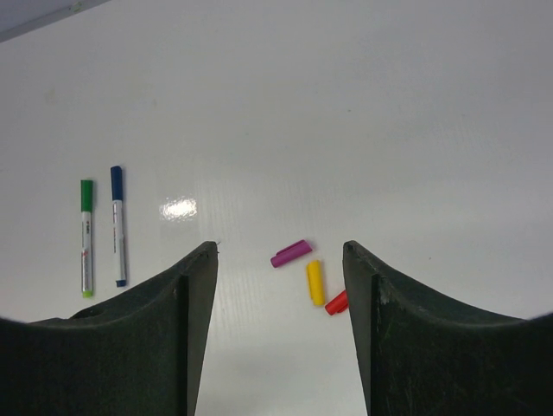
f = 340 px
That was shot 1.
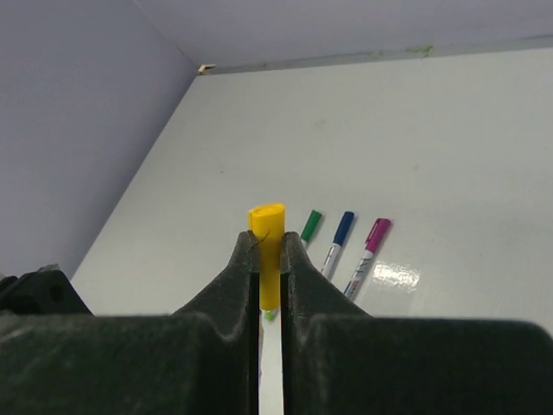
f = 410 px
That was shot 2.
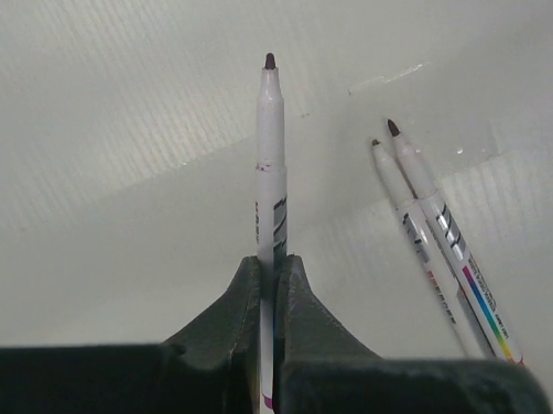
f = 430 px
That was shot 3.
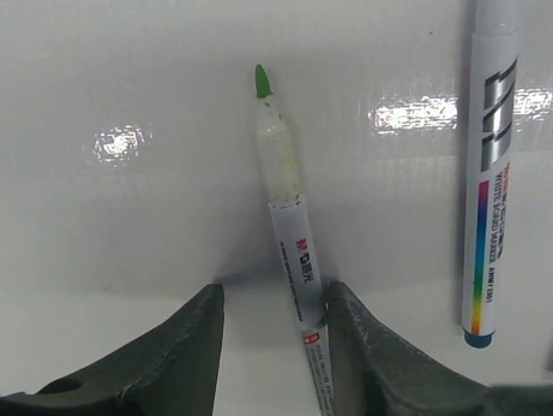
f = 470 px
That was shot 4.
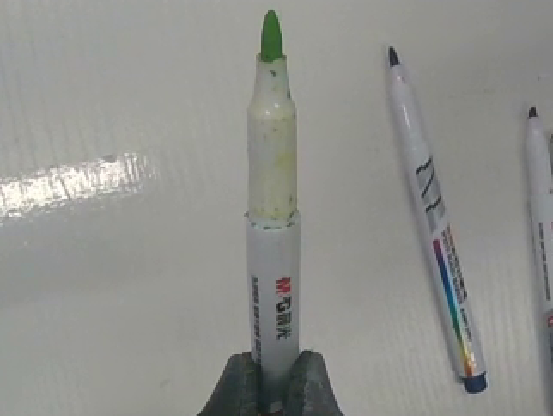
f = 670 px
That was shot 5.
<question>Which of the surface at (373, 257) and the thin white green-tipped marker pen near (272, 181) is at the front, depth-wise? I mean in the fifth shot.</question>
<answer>the thin white green-tipped marker pen near (272, 181)</answer>
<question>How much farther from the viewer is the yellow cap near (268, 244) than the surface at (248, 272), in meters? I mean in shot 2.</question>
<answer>0.027 metres</answer>
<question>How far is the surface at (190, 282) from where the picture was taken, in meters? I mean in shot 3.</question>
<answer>0.206 metres</answer>
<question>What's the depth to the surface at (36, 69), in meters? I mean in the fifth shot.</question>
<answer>0.242 metres</answer>
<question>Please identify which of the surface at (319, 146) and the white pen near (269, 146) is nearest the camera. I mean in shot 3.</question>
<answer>the white pen near (269, 146)</answer>
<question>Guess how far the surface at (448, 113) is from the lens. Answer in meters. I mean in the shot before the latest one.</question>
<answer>0.115 metres</answer>
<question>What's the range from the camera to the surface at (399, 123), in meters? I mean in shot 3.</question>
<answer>0.176 metres</answer>
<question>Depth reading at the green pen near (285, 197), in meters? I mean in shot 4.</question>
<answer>0.129 metres</answer>
